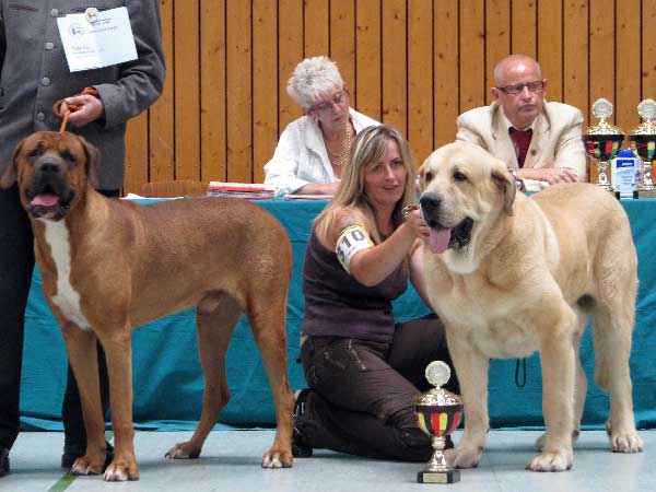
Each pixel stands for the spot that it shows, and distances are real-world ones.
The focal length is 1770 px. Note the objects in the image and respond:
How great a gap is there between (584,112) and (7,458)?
24.4 feet

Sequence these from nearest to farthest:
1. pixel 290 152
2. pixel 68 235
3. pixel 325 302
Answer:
1. pixel 68 235
2. pixel 325 302
3. pixel 290 152

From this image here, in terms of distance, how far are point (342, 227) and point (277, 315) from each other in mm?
374

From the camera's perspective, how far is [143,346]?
7278 mm

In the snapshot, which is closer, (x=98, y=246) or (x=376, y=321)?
(x=98, y=246)

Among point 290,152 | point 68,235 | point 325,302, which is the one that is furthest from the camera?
point 290,152

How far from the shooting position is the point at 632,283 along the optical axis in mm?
6361

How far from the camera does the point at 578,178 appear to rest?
819 cm

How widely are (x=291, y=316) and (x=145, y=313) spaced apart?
5.41 feet

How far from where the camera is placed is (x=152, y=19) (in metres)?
5.86

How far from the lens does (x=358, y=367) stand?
20.0 ft

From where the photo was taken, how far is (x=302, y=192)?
8428 mm

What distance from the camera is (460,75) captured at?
12.6 m

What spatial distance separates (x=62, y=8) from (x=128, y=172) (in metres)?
7.12

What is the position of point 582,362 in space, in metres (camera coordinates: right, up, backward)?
(1.03, -0.47, -7.14)

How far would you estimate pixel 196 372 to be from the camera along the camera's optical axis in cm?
731

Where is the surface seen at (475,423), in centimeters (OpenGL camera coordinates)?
(47, -57, -564)

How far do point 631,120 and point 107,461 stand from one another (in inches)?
295

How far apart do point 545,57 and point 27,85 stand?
734cm

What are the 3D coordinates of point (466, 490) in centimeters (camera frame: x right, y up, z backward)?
(40, -71, -512)

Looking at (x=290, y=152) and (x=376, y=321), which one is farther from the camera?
(x=290, y=152)

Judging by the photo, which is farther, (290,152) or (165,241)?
(290,152)

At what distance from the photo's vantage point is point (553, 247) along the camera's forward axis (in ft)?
18.5
